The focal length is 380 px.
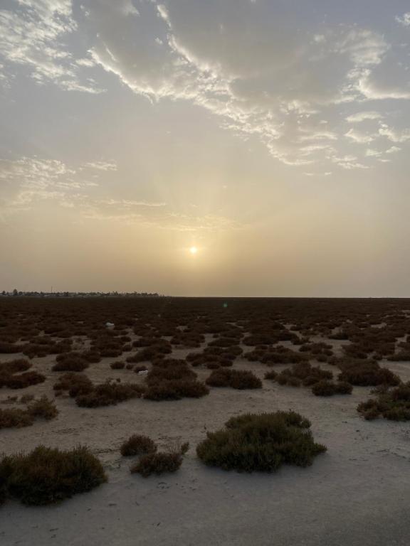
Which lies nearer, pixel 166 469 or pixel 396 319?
pixel 166 469

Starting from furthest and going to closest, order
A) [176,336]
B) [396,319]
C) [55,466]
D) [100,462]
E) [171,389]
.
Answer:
1. [396,319]
2. [176,336]
3. [171,389]
4. [100,462]
5. [55,466]

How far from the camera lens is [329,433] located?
355 inches

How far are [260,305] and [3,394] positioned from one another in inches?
2708

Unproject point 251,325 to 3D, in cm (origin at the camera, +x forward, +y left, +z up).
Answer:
(3494, -428, -487)

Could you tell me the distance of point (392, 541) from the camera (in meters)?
4.83

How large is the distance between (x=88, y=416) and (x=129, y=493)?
15.7ft

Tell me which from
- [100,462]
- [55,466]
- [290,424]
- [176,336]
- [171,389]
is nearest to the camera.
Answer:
[55,466]

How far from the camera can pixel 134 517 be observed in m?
5.50

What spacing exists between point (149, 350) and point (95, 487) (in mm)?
13654

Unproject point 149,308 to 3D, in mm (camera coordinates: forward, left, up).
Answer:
(66625, 9784, -6294)

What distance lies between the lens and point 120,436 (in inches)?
352

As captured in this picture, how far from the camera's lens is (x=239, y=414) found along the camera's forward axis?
34.9 feet

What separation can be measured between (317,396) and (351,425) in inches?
119

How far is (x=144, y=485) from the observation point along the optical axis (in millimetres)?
6418

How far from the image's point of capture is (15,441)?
8438mm

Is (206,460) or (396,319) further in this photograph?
(396,319)

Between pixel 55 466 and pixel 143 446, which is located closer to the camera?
pixel 55 466

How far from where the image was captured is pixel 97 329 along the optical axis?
31.9m

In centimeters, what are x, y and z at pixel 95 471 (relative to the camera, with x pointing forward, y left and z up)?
(644, 185, -337)

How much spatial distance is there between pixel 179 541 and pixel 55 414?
6557mm

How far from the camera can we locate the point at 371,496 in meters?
6.01

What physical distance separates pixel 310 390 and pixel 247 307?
2246 inches
